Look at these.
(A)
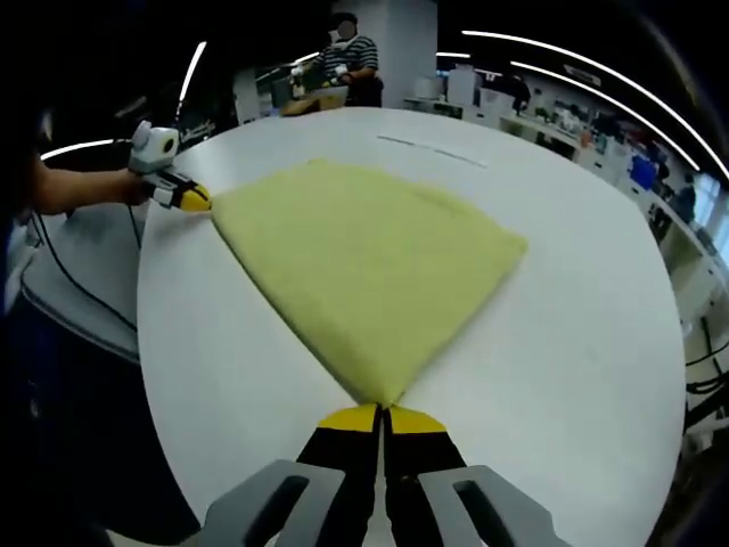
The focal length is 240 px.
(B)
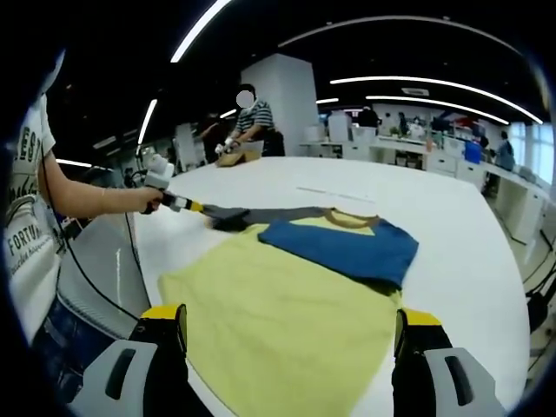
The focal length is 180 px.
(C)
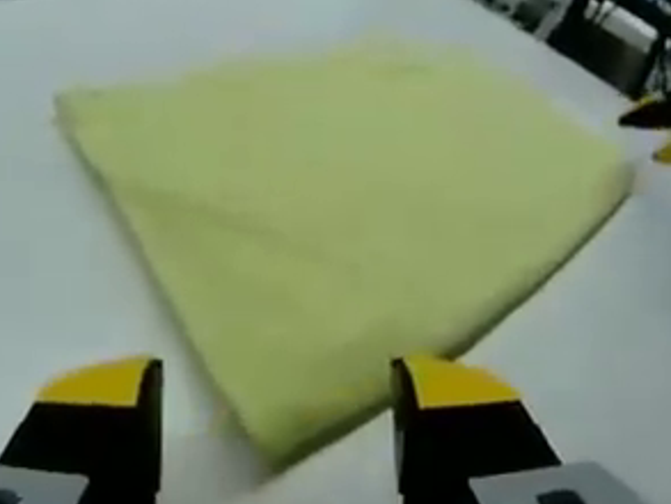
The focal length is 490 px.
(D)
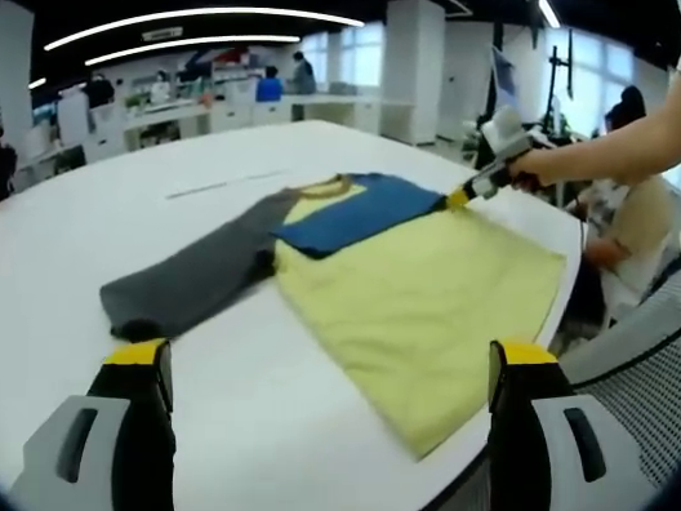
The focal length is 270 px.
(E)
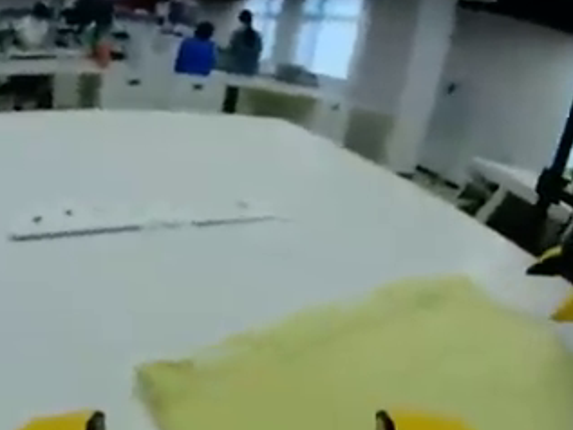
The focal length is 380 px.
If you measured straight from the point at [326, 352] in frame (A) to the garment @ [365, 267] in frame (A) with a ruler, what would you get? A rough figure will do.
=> 7 centimeters
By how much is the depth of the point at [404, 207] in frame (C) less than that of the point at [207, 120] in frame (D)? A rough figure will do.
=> 183 centimeters
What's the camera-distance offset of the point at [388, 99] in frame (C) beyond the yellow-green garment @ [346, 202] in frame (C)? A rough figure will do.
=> 9 centimeters
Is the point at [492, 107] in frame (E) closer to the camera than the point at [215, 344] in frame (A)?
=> nope
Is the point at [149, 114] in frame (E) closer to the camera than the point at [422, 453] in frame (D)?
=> nope
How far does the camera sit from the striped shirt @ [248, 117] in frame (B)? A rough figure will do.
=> 164 centimeters
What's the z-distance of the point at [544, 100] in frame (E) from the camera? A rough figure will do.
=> 361 centimeters
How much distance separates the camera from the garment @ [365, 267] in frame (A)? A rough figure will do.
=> 18 centimeters
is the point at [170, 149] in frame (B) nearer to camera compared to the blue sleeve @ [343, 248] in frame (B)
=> nope
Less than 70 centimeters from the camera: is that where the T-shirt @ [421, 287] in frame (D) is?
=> yep
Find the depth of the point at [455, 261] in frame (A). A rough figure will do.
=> 19 centimeters
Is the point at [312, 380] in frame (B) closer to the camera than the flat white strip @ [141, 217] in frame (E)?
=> yep
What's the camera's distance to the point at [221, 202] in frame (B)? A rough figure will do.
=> 64 centimeters
